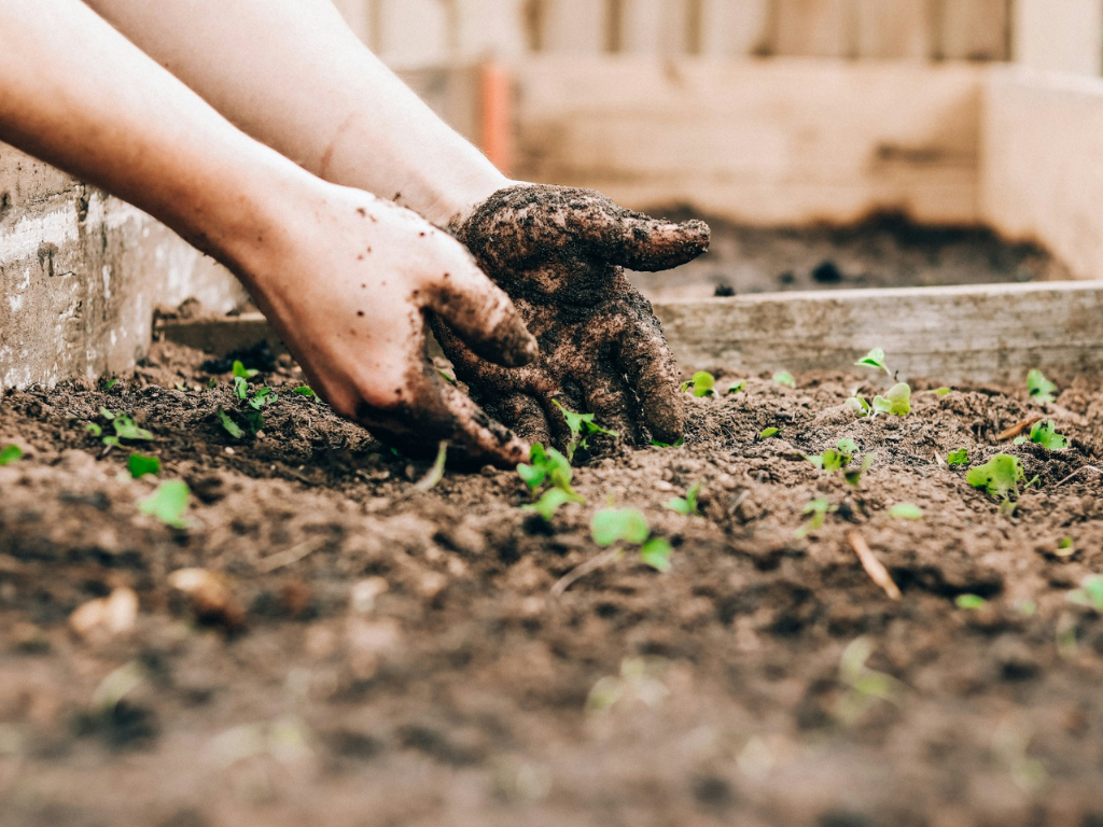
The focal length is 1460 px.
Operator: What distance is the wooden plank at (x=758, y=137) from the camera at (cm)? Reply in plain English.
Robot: The depth of the wooden plank at (x=758, y=137) is 202.4 centimeters.
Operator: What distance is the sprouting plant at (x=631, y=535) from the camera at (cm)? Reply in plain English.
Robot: The depth of the sprouting plant at (x=631, y=535) is 75.9 centimeters.
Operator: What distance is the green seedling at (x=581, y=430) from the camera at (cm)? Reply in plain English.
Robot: The depth of the green seedling at (x=581, y=430) is 96.0 centimeters.
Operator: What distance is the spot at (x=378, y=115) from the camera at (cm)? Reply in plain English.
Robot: The depth of the spot at (x=378, y=115) is 103.0 centimeters.
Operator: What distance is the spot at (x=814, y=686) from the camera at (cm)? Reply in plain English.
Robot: The depth of the spot at (x=814, y=686) is 68.0 centimeters.
